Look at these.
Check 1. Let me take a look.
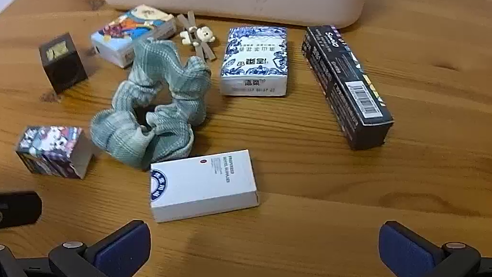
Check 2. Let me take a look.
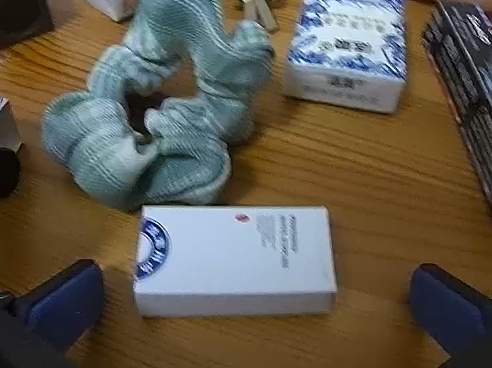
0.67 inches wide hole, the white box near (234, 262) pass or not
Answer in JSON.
{"result": false}

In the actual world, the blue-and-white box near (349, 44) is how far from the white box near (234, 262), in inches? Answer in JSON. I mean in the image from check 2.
{"result_in": 4.0}

